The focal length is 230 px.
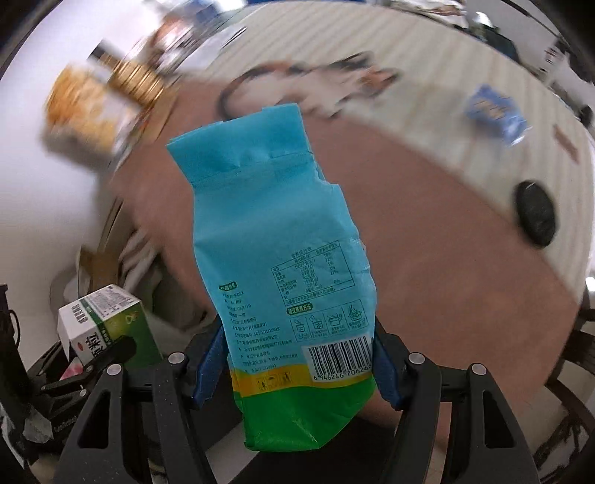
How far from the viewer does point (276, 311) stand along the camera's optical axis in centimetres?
9.5

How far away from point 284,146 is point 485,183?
22.9 cm

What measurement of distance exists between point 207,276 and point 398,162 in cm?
21.5

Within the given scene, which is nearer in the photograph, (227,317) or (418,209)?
(227,317)

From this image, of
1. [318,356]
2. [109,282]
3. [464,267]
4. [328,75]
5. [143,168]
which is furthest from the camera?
[109,282]

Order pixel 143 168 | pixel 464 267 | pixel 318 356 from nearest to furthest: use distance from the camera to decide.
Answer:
1. pixel 318 356
2. pixel 464 267
3. pixel 143 168

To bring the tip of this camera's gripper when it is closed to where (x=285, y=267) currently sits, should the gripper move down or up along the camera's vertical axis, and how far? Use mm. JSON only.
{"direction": "up", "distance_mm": 30}

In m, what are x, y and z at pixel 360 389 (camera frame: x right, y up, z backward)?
(0.031, -0.064, -0.090)

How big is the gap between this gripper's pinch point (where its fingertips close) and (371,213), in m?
0.136

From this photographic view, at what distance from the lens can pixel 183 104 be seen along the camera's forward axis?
335 mm

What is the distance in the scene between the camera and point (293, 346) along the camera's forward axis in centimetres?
9.5

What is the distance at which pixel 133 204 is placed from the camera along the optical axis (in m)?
0.340

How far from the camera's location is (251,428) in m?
0.088

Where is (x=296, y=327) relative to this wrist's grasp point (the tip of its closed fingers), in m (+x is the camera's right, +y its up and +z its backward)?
(0.000, 0.004, 0.034)

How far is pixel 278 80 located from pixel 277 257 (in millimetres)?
314

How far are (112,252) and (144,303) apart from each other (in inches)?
8.30

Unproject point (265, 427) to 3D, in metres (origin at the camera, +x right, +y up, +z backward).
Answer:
(-0.014, -0.087, -0.089)

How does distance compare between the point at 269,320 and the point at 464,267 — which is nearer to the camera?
the point at 269,320

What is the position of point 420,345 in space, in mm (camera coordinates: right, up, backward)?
(122, -90, -185)

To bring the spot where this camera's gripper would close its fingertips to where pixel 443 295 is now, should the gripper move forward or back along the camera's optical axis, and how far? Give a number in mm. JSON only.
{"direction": "forward", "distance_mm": 55}

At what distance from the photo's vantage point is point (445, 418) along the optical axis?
16.0 cm

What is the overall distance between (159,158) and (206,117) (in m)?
0.112

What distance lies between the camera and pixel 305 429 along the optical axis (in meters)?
0.088

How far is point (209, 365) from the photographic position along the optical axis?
0.078 meters

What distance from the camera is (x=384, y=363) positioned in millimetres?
79

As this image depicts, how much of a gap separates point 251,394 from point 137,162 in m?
0.465
